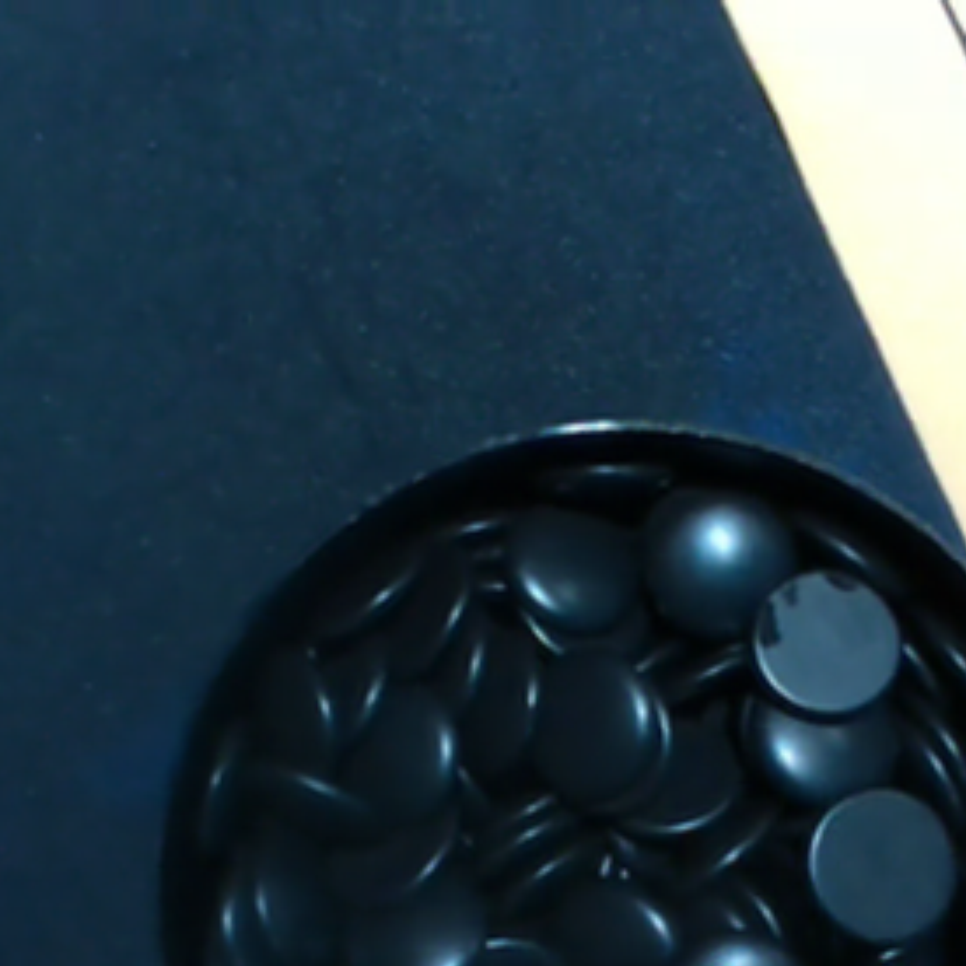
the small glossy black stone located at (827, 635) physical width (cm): 2.0
